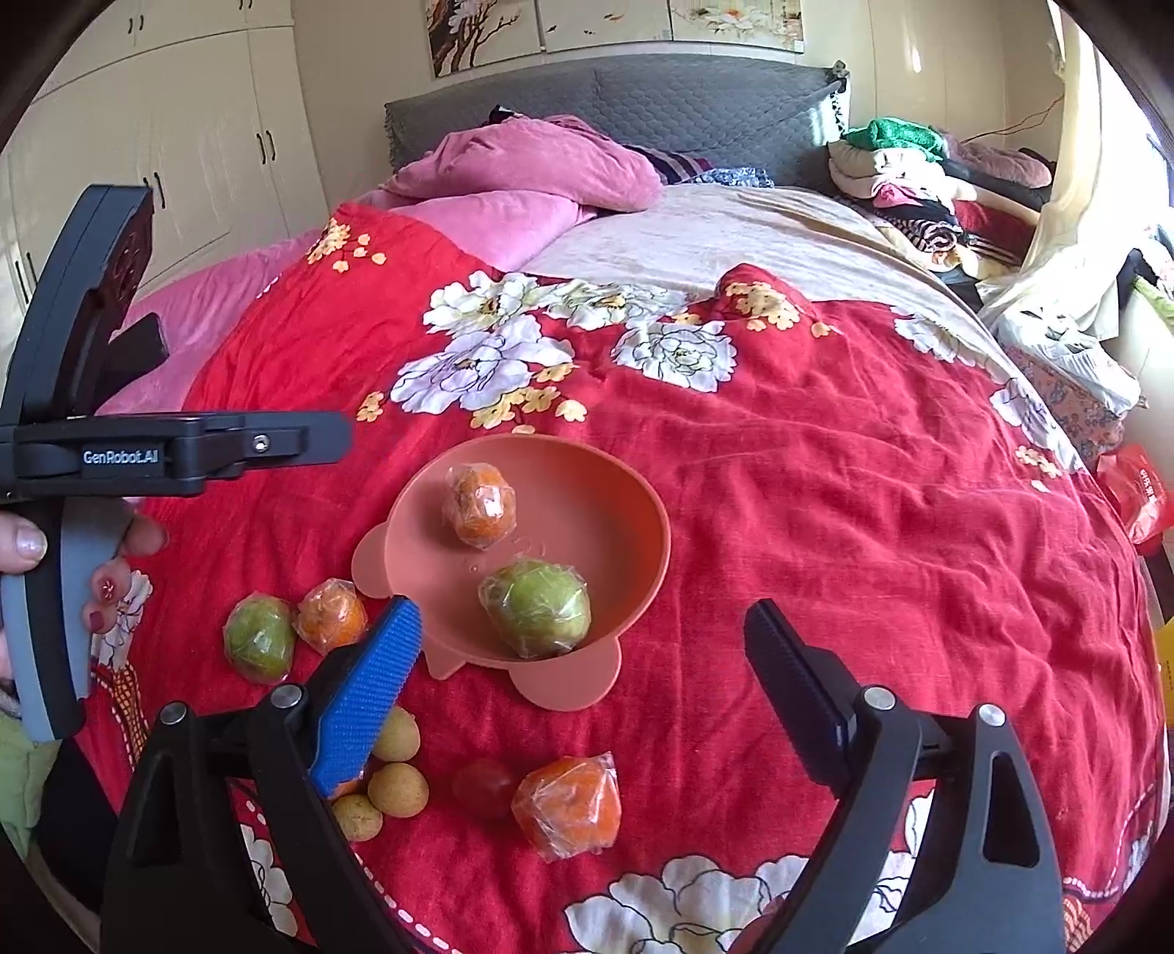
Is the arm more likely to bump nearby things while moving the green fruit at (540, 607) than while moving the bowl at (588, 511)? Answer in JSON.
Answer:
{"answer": "no"}
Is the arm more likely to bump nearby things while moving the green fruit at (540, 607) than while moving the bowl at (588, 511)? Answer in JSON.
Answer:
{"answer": "no"}
